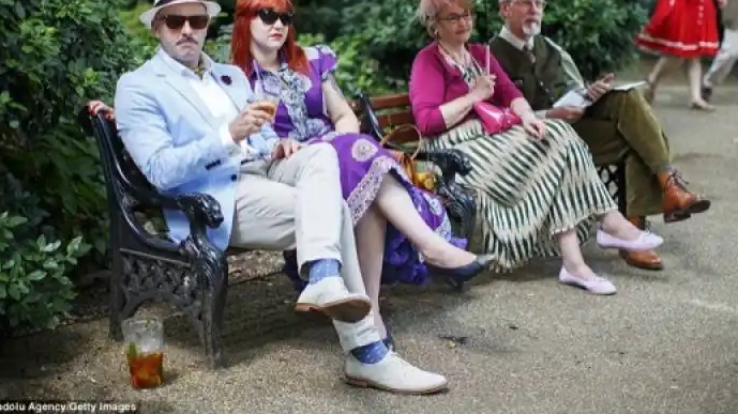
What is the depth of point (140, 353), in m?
3.949
